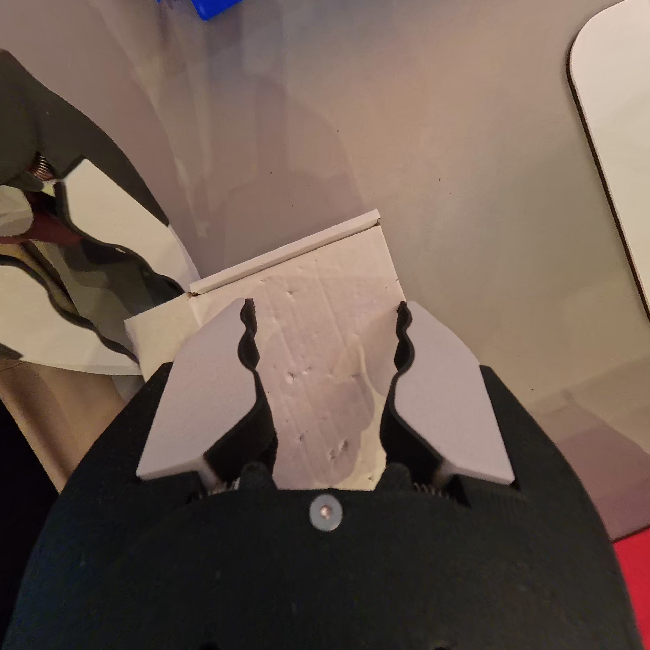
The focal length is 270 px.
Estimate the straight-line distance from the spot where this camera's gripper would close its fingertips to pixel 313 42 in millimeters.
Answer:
178

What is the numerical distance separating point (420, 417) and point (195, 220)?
0.622ft

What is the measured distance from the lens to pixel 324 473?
14.9 centimetres

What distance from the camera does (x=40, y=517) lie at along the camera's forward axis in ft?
0.62

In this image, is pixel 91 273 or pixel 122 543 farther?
pixel 91 273

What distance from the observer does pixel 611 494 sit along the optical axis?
0.677 ft

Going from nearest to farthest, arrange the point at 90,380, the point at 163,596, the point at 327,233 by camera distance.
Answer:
the point at 163,596, the point at 327,233, the point at 90,380

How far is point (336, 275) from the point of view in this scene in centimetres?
14.1

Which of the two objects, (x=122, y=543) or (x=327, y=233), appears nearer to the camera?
(x=122, y=543)

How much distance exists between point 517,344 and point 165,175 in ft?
0.90

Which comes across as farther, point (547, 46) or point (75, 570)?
point (547, 46)

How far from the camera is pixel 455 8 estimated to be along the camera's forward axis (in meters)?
0.18

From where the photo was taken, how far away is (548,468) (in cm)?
6.1

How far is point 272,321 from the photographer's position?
0.14 meters

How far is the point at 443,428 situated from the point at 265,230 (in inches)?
6.57

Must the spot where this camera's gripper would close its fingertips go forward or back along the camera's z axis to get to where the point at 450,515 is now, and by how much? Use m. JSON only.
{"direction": "back", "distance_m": 0.094}

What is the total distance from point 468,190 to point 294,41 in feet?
0.49

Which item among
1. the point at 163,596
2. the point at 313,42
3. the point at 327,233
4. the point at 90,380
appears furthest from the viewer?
the point at 90,380

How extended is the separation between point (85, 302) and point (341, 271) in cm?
18.5

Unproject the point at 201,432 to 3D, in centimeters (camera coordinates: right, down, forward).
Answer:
(-3.0, 2.6, 6.7)

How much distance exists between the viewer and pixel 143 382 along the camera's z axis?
19.8cm

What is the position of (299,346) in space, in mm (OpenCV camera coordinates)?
(-13, 12, 144)

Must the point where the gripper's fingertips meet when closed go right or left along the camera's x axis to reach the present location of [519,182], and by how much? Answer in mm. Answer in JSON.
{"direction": "right", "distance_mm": 133}

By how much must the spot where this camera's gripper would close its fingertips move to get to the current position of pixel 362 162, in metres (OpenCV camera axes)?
(0.025, -0.100, 0.042)

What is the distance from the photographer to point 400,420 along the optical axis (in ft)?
0.23

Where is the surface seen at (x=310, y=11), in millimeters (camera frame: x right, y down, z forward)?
(-9, -203, 176)

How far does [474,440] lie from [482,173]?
0.19 meters
